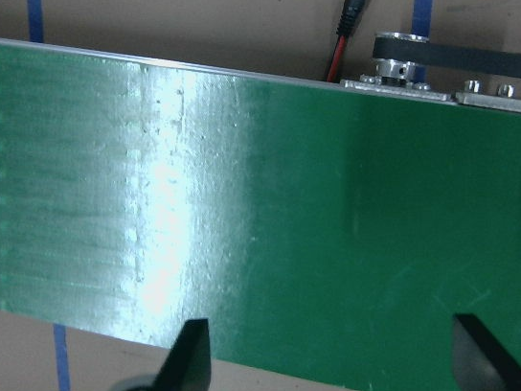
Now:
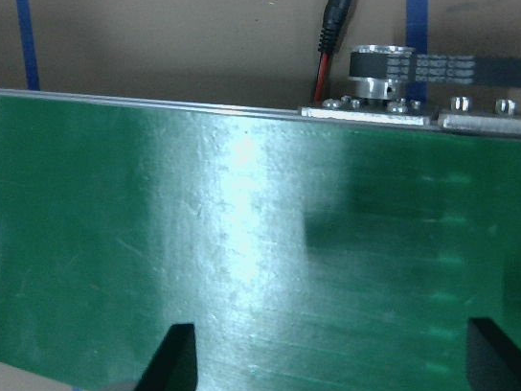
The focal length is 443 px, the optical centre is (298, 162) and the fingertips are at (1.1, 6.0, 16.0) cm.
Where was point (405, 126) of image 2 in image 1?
[432, 100]
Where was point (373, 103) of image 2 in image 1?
[390, 81]
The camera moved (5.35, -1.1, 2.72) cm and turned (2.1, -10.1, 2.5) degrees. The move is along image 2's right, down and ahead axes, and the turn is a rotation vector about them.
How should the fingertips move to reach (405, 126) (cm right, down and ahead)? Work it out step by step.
Match in image 1: (432, 100)
Lens distortion: small
Without the rotation = (432, 100) rotated by (-2.1, 10.1, -2.5) degrees = (519, 105)
Shift in x = 519 - 405 = 114 px
Pixels from centre = 519 - 298 = 221 px
Depth = (focal length * move right - pixels from centre * move ahead) / shift = (443 * 5.35 - 221 * 2.72) / 114 = (2370.05 - 601.12) / 114 = 1768.93 / 114 = 15.5 cm
Right of the camera = (x - centre x) * depth / focal length = (405 - 298) * 15.5 / 443 = 3.7 cm
Down from the camera = (y - centre y) * depth / focal length = (126 - 162) * 15.5 / 443 = -1.3 cm
From the fingertips = (right, down, depth) - fingertips = (3.7, -1.3, 15.5) - (1.1, 6.0, 16.0) = (2.6, -7.3, -0.5) cm
If I closed now, would that point be between the fingertips? no
